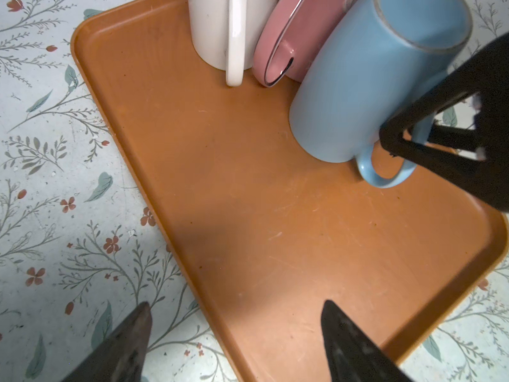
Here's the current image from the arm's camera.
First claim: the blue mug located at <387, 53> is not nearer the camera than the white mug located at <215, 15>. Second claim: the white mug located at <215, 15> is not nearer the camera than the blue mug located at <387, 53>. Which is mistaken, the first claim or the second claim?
the first claim
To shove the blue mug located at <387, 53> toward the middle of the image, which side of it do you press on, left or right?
right
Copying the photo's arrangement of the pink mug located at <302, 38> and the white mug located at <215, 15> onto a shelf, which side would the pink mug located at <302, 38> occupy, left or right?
right
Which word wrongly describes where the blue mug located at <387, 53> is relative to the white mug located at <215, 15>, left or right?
left
